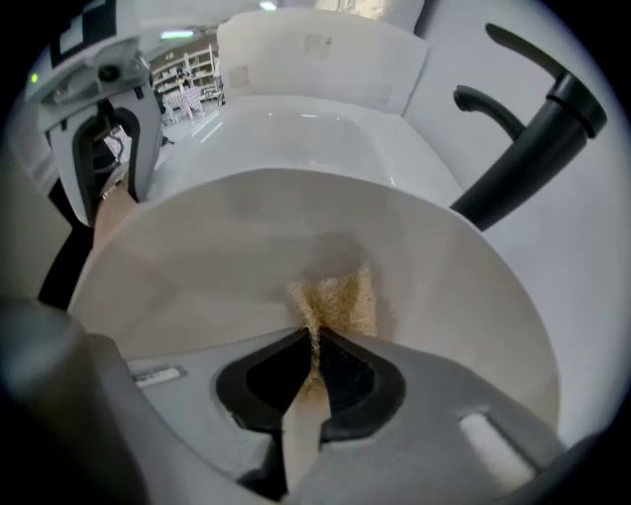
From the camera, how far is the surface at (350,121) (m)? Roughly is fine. ~0.23 m
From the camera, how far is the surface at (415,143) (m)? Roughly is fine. ~0.20 m
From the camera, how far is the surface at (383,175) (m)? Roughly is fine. ~0.17 m
